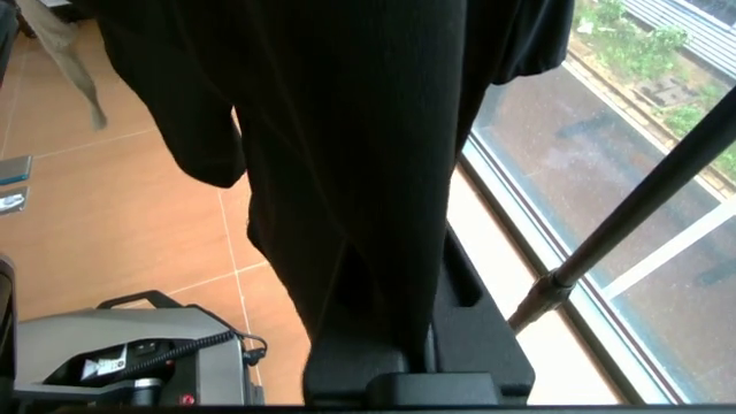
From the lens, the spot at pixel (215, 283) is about 1.18 m away.
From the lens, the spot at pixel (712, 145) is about 0.21 m away.
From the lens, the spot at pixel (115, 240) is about 1.25 m away.
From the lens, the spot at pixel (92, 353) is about 0.84 m away.
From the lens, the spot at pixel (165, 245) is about 1.25 m away.
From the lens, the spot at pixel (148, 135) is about 1.53 m away.
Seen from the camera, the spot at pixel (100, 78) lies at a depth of 1.72 m.
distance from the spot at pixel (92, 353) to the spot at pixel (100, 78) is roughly 1.43 m
